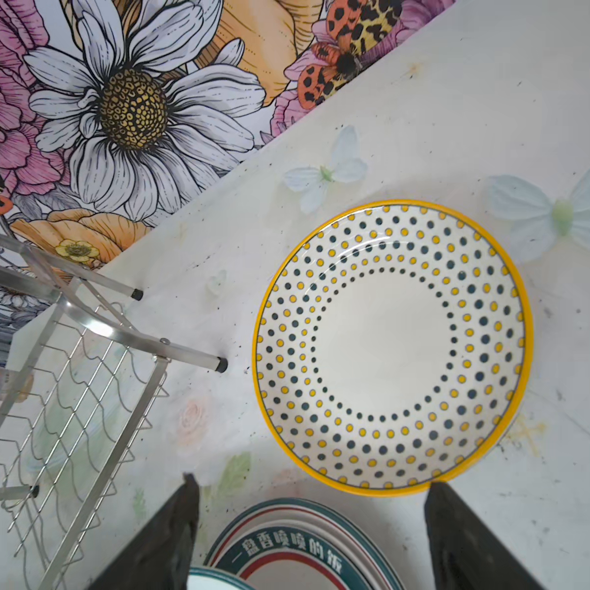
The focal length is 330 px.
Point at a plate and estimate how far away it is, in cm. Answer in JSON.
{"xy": [392, 339], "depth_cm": 27.3}
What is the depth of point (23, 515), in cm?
49.7
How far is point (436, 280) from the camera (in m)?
0.264
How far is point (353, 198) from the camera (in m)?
0.373
